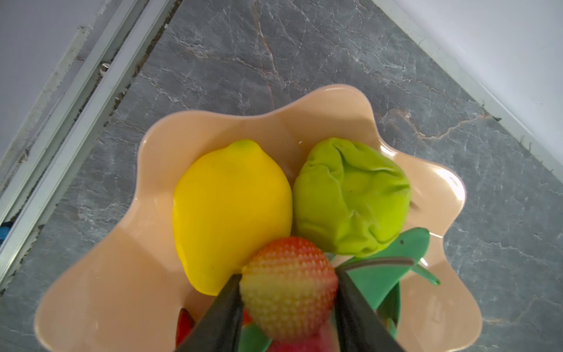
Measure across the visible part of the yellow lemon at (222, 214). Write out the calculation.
Actual size ≈ 6.4 cm
Edge pixels: (176, 252), (280, 167)
Size in pixels = √((280 − 176)² + (252 − 167)²) = 134 px
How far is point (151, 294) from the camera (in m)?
0.13
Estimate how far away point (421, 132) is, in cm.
20.4
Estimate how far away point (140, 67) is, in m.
0.15
